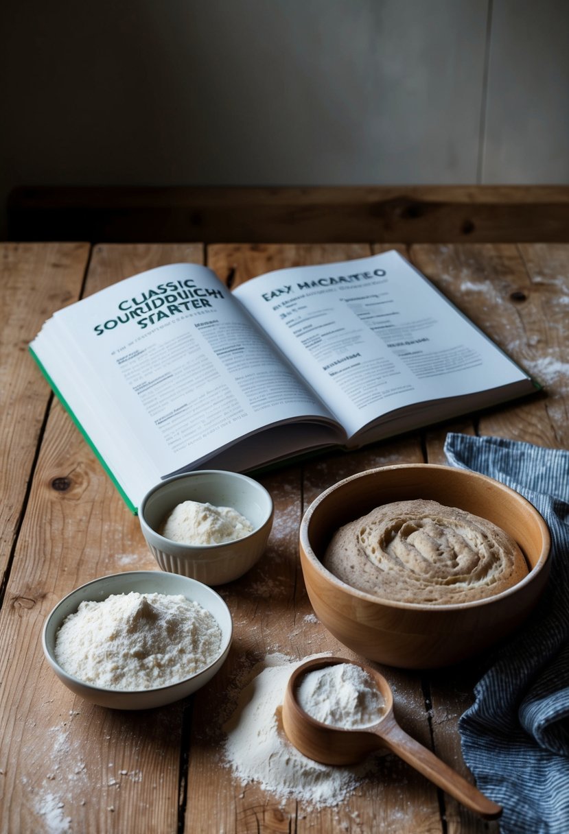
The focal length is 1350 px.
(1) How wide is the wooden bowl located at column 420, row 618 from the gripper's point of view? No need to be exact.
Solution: To fit around the wooden bowl located at column 420, row 618, the fingers should spread 0.18 metres.
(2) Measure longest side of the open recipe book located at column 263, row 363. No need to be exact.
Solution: The true length of the open recipe book located at column 263, row 363, not its pixel size, is 0.46 metres.
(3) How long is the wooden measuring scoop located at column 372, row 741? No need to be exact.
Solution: The estimated length of the wooden measuring scoop located at column 372, row 741 is 0.17 metres.
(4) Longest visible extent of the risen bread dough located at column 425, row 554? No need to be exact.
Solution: The longest measurement of the risen bread dough located at column 425, row 554 is around 0.15 metres.
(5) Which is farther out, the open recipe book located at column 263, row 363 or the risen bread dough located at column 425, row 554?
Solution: Comparing how far the open recipe book located at column 263, row 363 and the risen bread dough located at column 425, row 554 are from the camera, the farther is the open recipe book.
